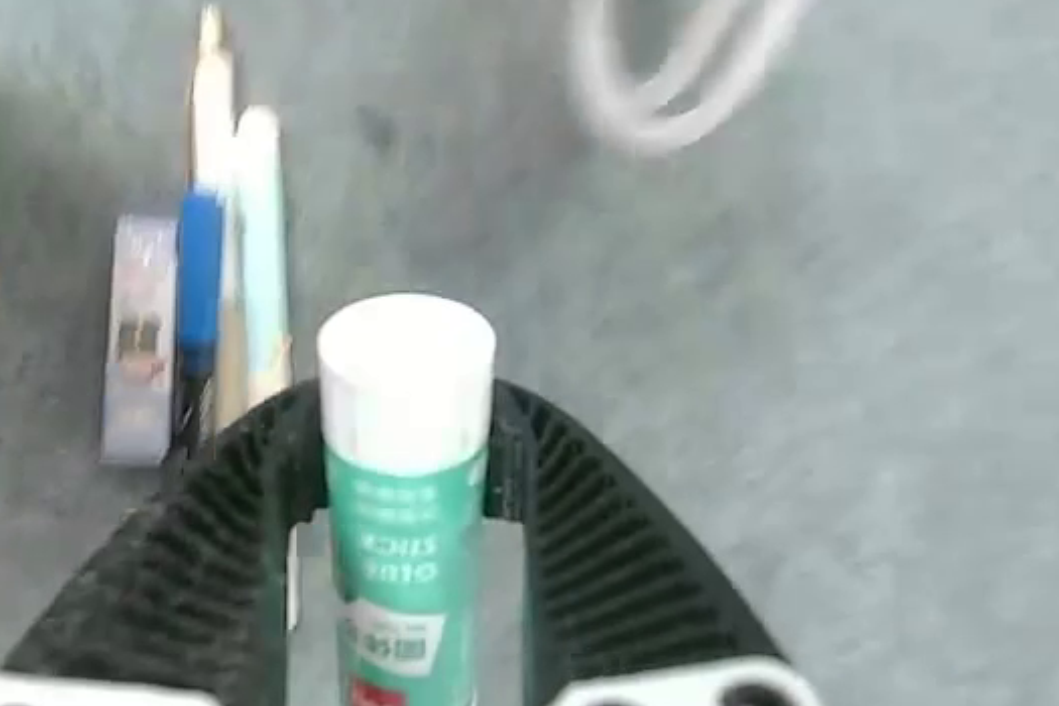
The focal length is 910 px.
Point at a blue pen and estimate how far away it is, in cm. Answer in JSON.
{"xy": [202, 289], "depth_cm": 24.8}
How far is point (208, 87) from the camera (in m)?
0.262
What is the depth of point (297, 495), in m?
0.119
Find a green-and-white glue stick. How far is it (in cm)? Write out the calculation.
Location: (404, 521)
Edges: (331, 537), (479, 537)
Apparent span = 479 - 331 = 148 px
Physical span ≈ 2.0 cm
Depth = focal length × physical span / apparent span = 910 × 2.0 / 148 = 12.3 cm
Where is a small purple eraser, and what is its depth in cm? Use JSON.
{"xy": [142, 339], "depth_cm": 24.6}
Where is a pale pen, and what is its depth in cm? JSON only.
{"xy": [257, 247], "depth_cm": 26.0}
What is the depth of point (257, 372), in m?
0.250
